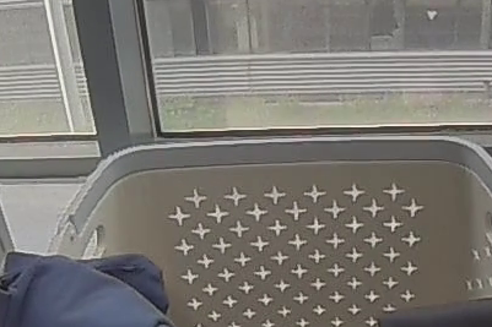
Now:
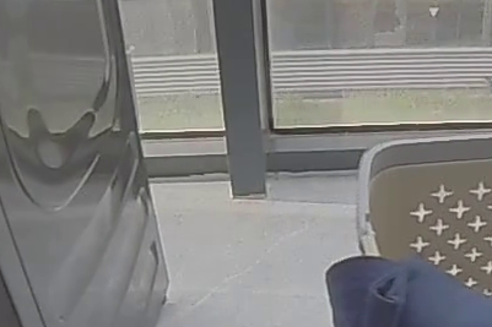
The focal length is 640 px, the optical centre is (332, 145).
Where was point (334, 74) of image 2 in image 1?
[215, 79]
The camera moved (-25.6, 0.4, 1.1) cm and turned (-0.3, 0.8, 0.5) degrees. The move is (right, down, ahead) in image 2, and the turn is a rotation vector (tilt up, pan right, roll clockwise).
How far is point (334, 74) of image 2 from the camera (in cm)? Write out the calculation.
Match in image 1: (215, 79)
Lens distortion: small
Without the rotation = (215, 79) rotated by (0.3, -0.8, -0.5) degrees = (205, 76)
Disparity in x = 205 - 334 = -129 px
Pixels from centre = 205 - 332 = -127 px
Depth = (focal length · move right - pixels from centre · move ahead) / disparity = (640 · (-25.6) - (-127) · 1.1) / (-129) = (-16384 - (-139.7)) / (-129) = -16244.3 / (-129) = 125.9 cm
